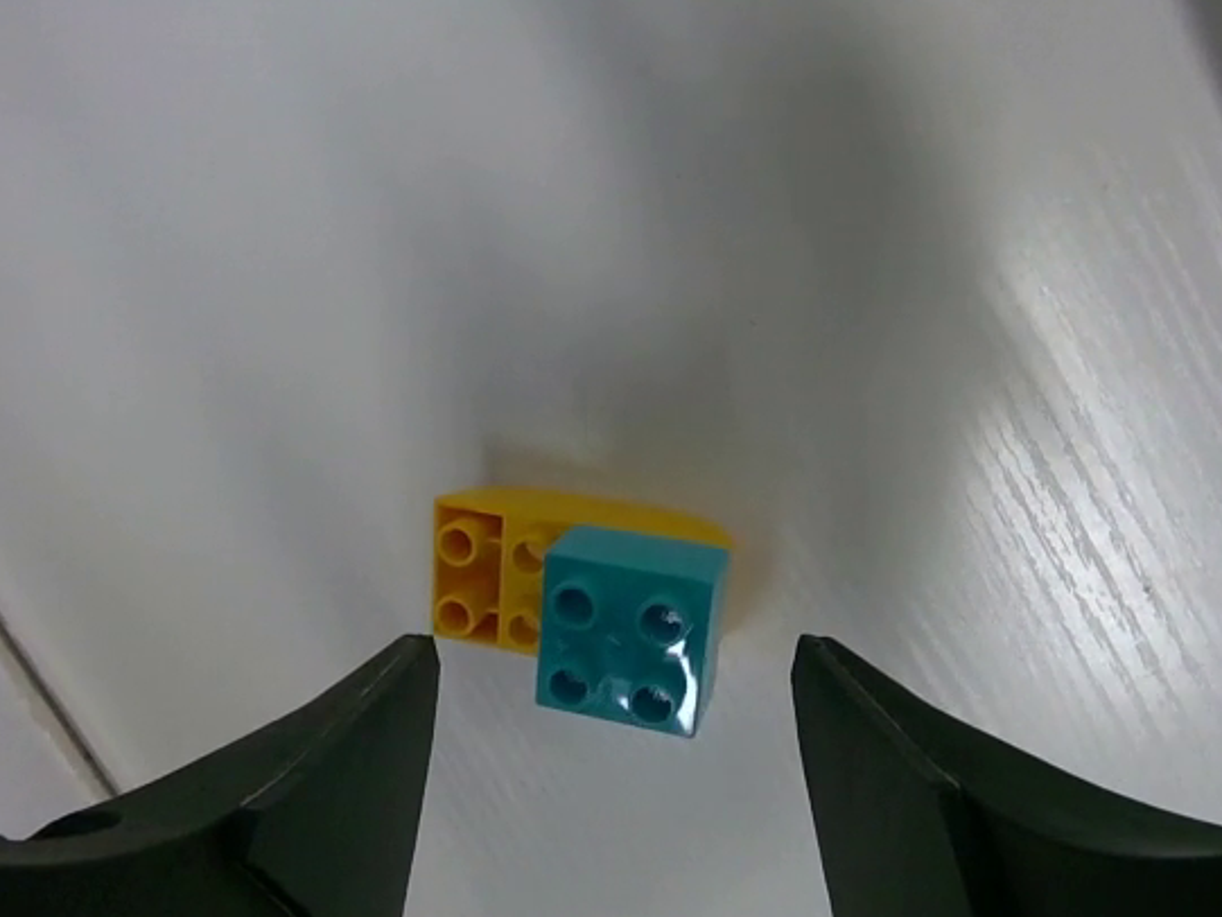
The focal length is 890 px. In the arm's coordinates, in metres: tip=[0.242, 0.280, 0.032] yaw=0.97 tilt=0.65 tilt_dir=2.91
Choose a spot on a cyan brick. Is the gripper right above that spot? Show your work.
Cyan brick: pixel (631, 626)
Going straight down, the gripper lands at: (626, 635)
Error right in the image ≈ 0.001 m
Error up in the image ≈ 0.002 m
Image right, in the arm's axes = (cos(yaw), sin(yaw)) = (cos(0.97), sin(0.97)) = (0.565, 0.825)
Image up, in the arm's axes = (-sin(yaw), cos(yaw)) = (-0.825, 0.565)
Move = error right · image right + error up · image up = 0.001 · (0.565, 0.825) + 0.002 · (-0.825, 0.565) = (-0.001, 0.002) m
Goal = tip + move = (0.242, 0.280) + (-0.001, 0.002) = (0.241, 0.282) m
Distance to move = √((-0.001)² + 0.002²) = 0.002 m
Lined up (within 0.02 m)? 0.002 < 0.02, so yes
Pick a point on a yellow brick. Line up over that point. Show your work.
Yellow brick: pixel (479, 570)
Going straight down, the gripper lands at: (626, 635)
Error right in the image ≈ -0.037 m
Error up in the image ≈ 0.003 m
Image right, in the arm's axes = (cos(yaw), sin(yaw)) = (cos(0.97), sin(0.97)) = (0.565, 0.825)
Image up, in the arm's axes = (-sin(yaw), cos(yaw)) = (-0.825, 0.565)
Move = error right · image right + error up · image up = -0.037 · (0.565, 0.825) + 0.003 · (-0.825, 0.565) = (-0.023, -0.029) m
Goal = tip + move = (0.242, 0.280) + (-0.023, -0.029) = (0.219, 0.251) m
Distance to move = √((-0.023)² + (-0.029)²) = 0.037 m
Lined up before the move (within 0.02 m)? 0.037 ≥ 0.02, so no
